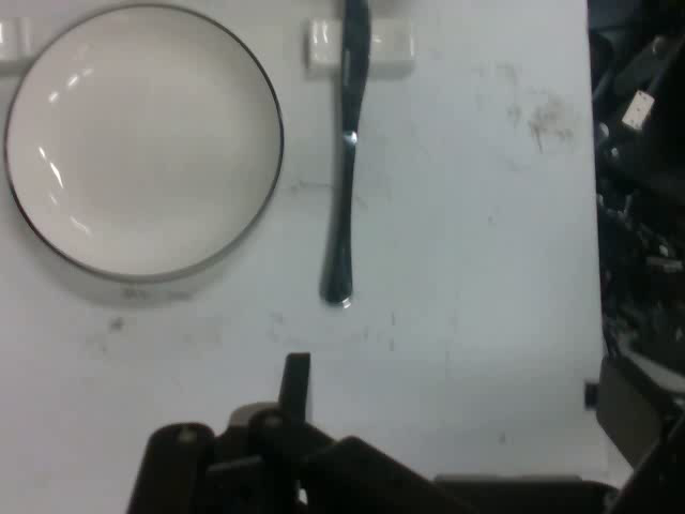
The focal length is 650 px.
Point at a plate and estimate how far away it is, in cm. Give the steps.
Location: (145, 140)
Edge pixels: (29, 224), (257, 61)
Size in pixels = √((257 - 29)² + (224 - 61)²) = 280 px
True size ≈ 18.3 cm
Distance from the camera = focal length · true size / size in pixels = 650 · 18.3 / 280 = 42.5 cm
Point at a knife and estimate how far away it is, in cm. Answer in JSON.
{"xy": [347, 149], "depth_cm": 44.7}
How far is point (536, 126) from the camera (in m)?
0.452
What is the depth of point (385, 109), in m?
0.452
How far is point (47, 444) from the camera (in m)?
0.427
